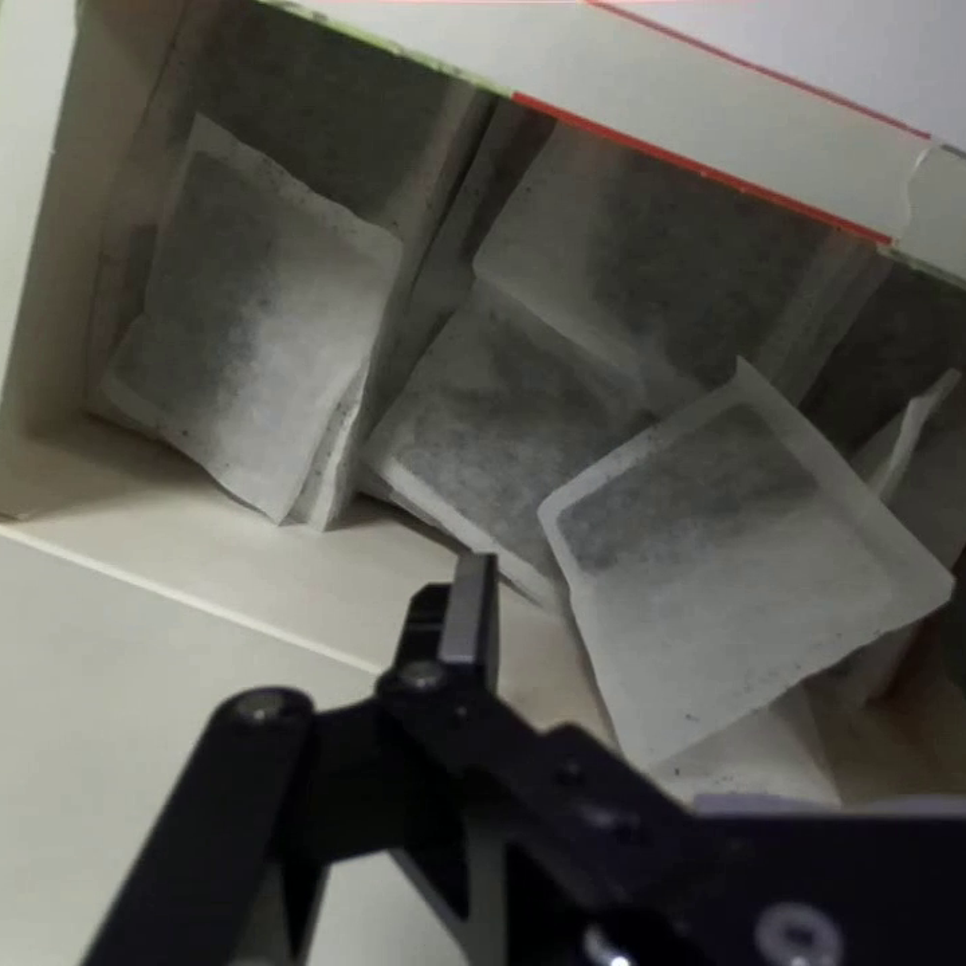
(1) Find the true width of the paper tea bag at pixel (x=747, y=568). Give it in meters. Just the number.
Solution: 0.066
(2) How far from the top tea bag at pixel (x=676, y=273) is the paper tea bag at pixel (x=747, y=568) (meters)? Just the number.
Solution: 0.075
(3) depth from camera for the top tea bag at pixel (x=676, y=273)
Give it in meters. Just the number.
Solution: 0.231
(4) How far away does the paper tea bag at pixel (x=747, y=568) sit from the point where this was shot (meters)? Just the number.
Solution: 0.200
